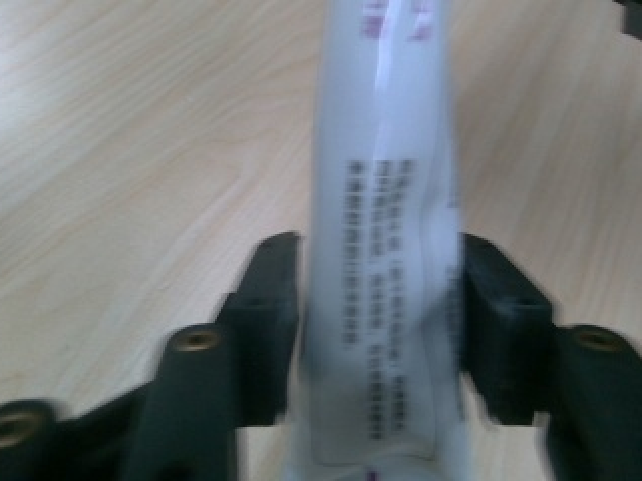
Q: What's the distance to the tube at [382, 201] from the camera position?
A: about 8.0 centimetres
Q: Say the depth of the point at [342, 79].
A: about 7.8 centimetres
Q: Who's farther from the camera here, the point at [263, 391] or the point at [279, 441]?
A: the point at [279, 441]
